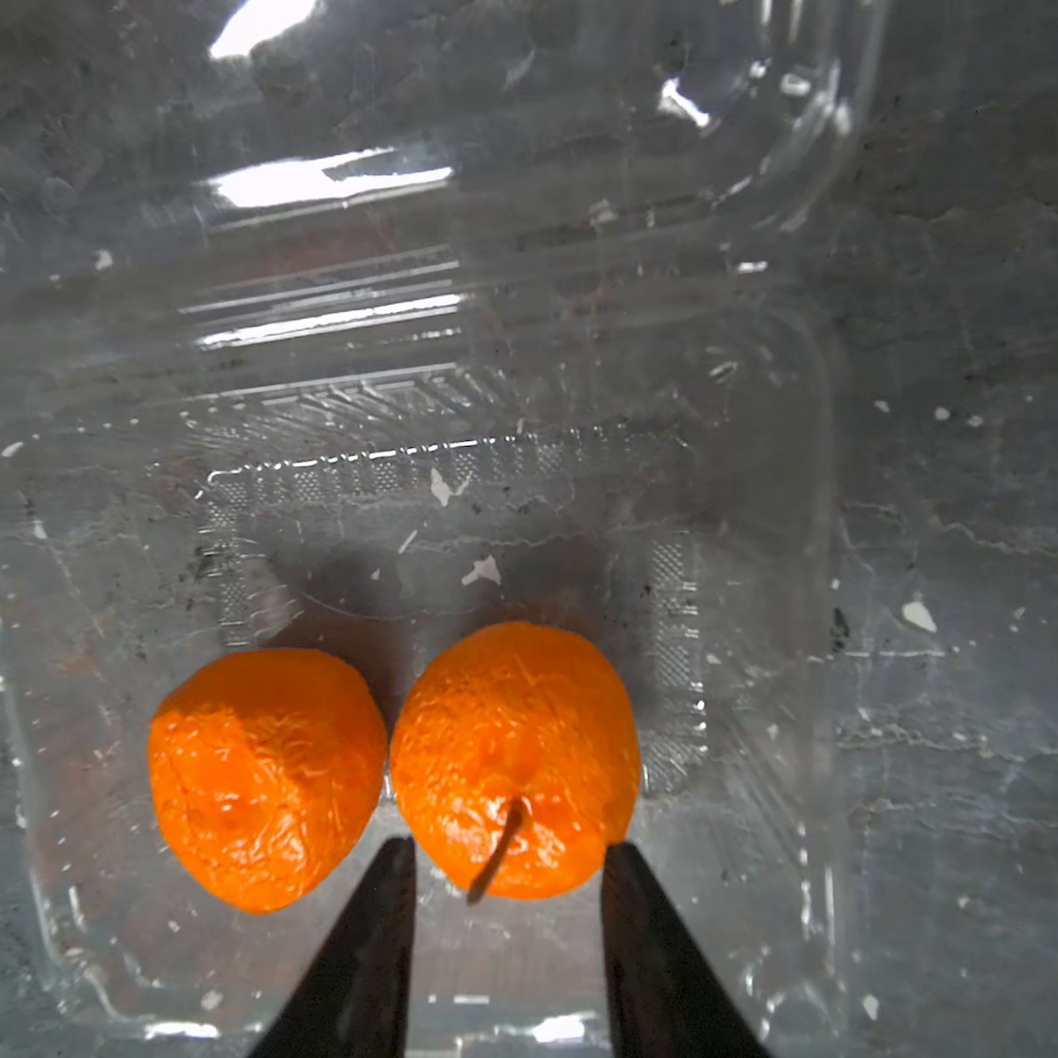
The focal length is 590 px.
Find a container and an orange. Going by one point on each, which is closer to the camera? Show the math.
Container: at (339, 273), depth: about 15.5 cm
Orange: at (268, 740), depth: about 13.3 cm
Depths: 13.3 < 15.5
Closer: orange
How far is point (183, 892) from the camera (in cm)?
19.1
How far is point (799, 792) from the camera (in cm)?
15.9
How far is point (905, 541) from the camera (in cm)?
14.6
